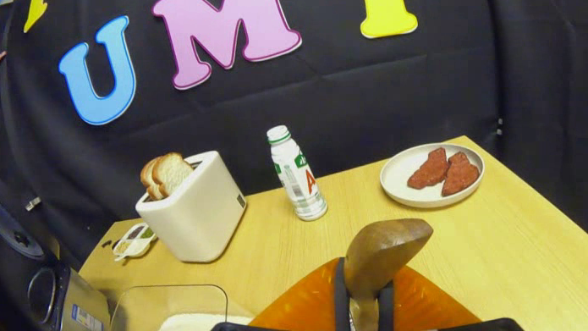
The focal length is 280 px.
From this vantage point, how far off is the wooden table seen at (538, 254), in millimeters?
227 millimeters
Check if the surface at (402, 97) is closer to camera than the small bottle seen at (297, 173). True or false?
false
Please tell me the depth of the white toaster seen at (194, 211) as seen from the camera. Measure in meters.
0.475 meters
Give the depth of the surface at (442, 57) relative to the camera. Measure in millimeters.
626 millimeters
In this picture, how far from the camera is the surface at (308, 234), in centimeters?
49.2 centimeters
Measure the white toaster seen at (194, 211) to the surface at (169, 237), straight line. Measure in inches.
3.5 inches
